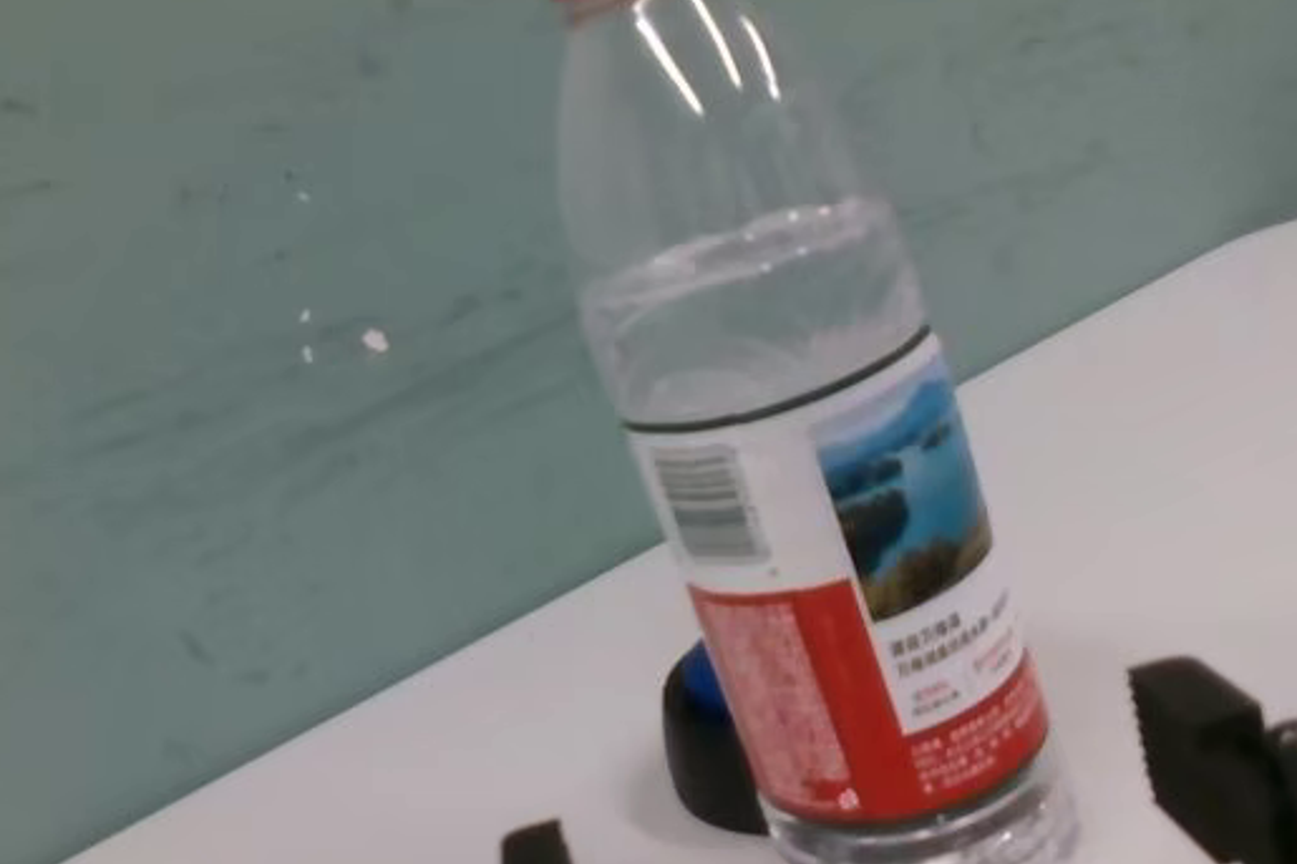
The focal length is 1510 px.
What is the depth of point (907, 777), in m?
0.30
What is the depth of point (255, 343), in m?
0.54
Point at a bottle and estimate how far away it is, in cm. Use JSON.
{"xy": [764, 348], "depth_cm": 27.7}
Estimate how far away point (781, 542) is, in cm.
28.8
